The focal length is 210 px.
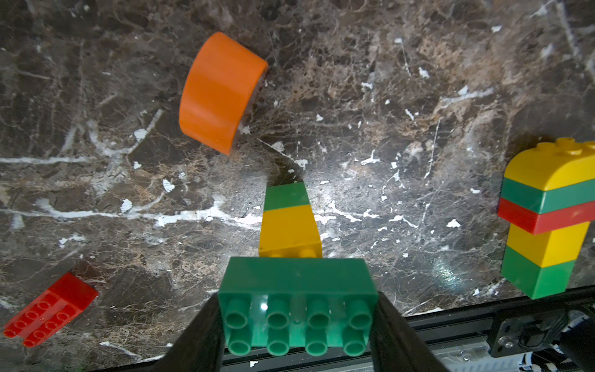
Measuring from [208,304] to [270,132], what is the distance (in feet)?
0.366

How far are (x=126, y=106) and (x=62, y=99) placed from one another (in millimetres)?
39

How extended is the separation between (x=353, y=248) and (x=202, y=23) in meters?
0.203

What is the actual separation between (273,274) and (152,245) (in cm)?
15.2

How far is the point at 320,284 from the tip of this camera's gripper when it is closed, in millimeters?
21

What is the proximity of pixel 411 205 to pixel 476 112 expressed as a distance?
0.084m

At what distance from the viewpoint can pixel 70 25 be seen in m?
0.125

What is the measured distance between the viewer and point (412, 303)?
23.6cm

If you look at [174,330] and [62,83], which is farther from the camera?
[174,330]

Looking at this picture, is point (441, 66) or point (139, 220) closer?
point (441, 66)

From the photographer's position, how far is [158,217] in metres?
0.173

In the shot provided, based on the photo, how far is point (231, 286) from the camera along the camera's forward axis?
0.082 m

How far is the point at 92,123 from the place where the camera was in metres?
0.144

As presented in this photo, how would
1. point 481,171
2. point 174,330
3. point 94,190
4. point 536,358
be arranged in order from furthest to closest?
point 536,358
point 174,330
point 481,171
point 94,190

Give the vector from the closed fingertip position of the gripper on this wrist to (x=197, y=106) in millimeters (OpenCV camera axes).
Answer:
(-52, -91, 16)

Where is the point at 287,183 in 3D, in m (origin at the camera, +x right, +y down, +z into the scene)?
(-0.006, -0.002, 0.172)

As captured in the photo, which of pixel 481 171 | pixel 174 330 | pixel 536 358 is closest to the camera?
pixel 481 171

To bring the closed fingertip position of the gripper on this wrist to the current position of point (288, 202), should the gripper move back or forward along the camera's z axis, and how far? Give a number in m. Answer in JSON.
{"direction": "forward", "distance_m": 0.047}

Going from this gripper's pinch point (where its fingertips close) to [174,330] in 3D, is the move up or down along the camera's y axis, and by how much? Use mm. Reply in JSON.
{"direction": "down", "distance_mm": 93}

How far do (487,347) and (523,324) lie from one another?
1.98 inches

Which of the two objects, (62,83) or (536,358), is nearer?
(62,83)

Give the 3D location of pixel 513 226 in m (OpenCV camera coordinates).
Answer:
(0.212, 0.036, 0.201)

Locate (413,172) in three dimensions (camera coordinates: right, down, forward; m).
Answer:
(0.101, -0.012, 0.177)

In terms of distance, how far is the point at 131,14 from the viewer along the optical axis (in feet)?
0.410

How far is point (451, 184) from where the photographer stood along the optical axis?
0.605 ft

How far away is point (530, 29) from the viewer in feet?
0.475

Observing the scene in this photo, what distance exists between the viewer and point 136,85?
0.138 metres
